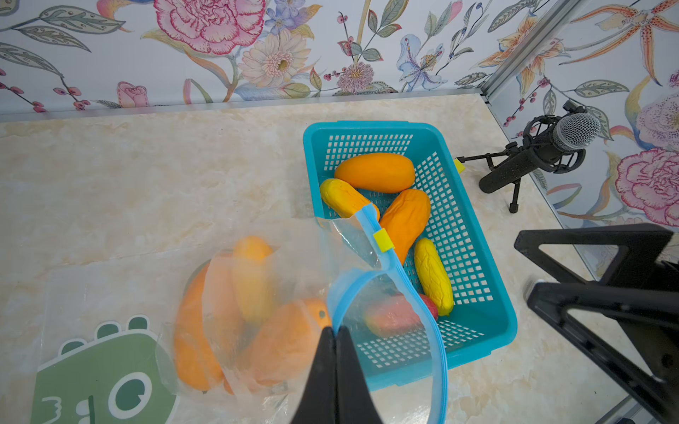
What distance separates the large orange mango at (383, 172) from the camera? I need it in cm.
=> 41.2 centimeters.
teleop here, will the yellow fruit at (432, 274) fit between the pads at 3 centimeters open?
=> no
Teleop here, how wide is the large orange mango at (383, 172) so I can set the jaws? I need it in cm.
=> 6.3 centimeters, roughly.
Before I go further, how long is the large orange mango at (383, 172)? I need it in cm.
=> 14.4 centimeters, roughly.
